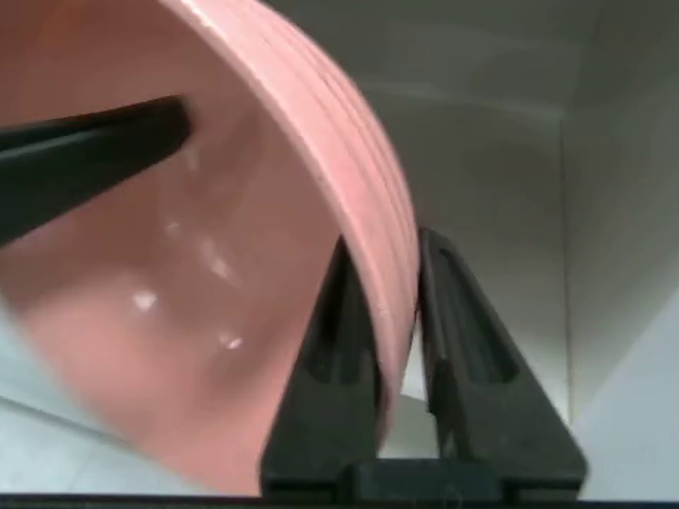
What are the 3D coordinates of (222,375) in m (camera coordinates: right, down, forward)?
(-0.042, 0.044, 0.168)

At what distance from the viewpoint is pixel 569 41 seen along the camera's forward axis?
58.4 cm

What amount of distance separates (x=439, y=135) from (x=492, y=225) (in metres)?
0.193

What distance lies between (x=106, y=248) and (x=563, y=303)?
1.267ft

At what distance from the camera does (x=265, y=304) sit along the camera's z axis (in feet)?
0.555

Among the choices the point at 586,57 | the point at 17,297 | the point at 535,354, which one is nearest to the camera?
the point at 17,297

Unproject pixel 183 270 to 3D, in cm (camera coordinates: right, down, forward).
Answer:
(-5.9, 0.6, 17.8)

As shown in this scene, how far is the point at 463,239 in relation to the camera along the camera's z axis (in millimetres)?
491

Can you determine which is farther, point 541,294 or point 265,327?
point 541,294

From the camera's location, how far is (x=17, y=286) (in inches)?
6.43

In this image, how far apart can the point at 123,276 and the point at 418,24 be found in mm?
602

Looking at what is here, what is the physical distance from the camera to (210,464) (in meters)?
0.154

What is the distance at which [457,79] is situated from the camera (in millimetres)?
672

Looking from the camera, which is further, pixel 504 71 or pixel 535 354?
pixel 504 71

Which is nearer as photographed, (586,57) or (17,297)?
(17,297)

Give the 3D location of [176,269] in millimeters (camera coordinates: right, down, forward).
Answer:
(-62, 6, 178)

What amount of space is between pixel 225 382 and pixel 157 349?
30mm

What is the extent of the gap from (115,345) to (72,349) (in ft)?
0.045

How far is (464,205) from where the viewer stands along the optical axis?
535 mm

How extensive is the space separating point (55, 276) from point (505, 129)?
2.044 feet

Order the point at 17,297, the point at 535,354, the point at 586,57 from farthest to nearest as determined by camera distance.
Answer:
1. the point at 586,57
2. the point at 535,354
3. the point at 17,297

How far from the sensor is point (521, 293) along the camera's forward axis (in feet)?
1.411

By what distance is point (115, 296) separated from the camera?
17.5 centimetres
